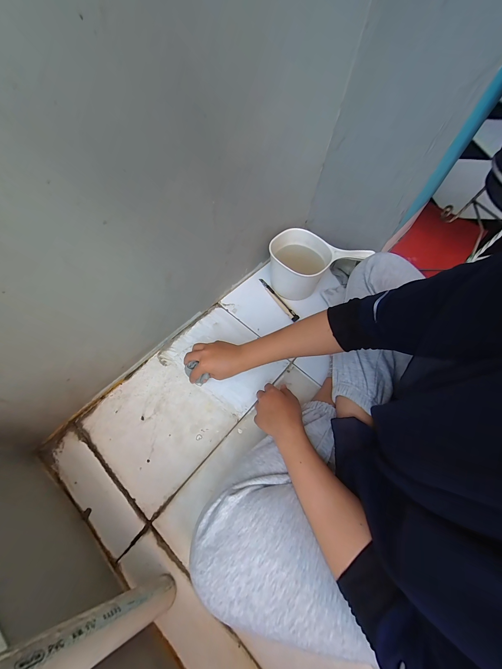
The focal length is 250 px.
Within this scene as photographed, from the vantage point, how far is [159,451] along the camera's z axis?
47.9 cm

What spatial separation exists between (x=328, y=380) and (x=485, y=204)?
2.497 ft

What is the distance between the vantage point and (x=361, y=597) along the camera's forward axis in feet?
0.839

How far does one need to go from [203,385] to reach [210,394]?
25mm

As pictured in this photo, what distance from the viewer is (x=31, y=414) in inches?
15.93

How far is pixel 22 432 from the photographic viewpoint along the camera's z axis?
407 millimetres

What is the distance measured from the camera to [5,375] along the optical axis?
0.332m

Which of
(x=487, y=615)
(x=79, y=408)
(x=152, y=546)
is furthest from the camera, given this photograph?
(x=79, y=408)

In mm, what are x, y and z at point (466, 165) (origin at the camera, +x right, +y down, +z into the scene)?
(940, -741, 1090)

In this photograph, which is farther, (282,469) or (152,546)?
(152,546)

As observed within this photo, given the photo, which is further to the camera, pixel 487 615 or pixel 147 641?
pixel 147 641

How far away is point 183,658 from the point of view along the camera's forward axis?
35.9 centimetres

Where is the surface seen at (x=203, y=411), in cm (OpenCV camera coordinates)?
(-10.0, 16.1, 51.8)

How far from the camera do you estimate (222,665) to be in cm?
35.3

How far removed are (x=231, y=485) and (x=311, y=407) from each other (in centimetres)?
19.5

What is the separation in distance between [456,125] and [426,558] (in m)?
0.651

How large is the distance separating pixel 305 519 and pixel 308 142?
66.7cm

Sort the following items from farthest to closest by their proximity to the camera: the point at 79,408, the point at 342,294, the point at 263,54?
the point at 342,294
the point at 79,408
the point at 263,54

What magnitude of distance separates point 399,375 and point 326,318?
0.659 ft

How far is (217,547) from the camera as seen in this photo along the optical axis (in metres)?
0.303

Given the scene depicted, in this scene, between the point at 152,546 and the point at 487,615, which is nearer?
the point at 487,615

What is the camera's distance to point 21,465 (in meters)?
0.406

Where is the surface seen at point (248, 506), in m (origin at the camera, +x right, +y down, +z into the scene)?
(-0.003, 0.222, 0.322)
